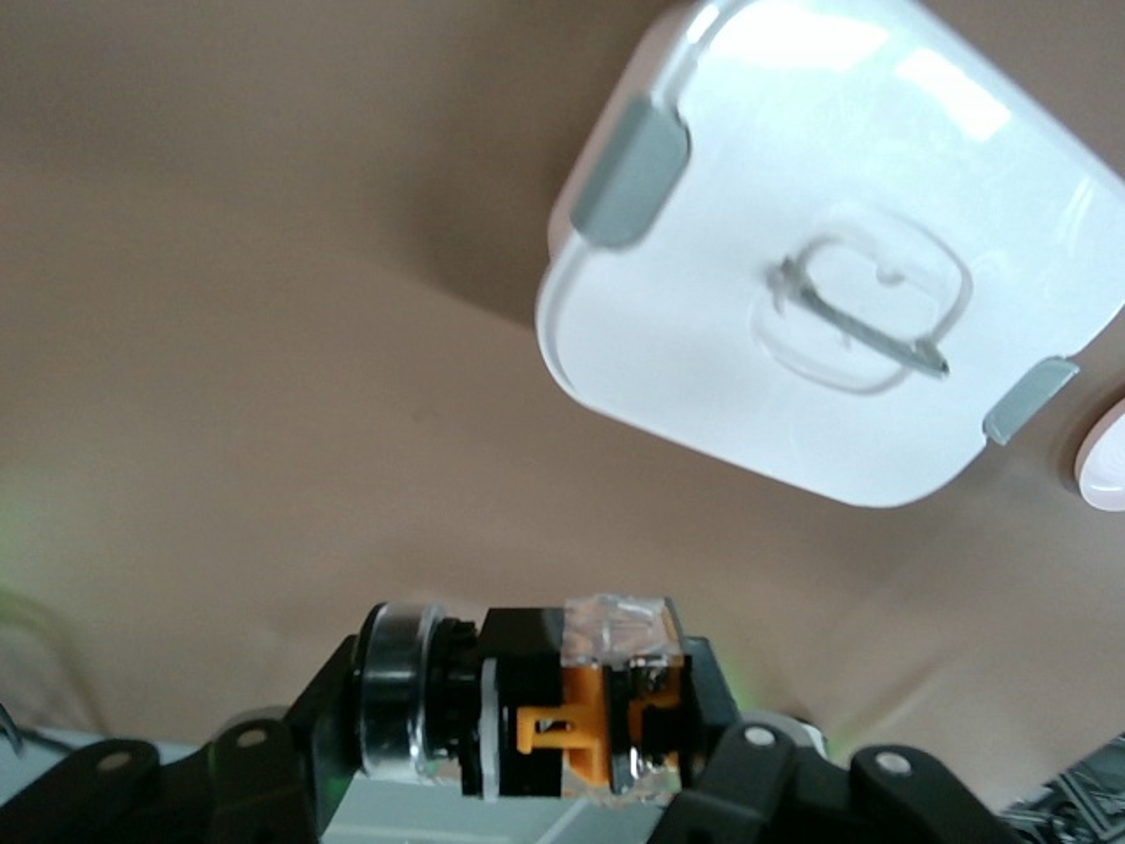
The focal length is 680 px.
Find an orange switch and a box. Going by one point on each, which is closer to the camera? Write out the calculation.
Orange switch: at (573, 720), depth ≈ 12.2 cm
Box: at (827, 262), depth ≈ 35.6 cm
Compare the depths: 12.2 < 35.6
Closer to the camera: orange switch
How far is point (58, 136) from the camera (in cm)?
39.1
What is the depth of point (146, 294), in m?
0.452
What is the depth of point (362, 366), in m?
0.512
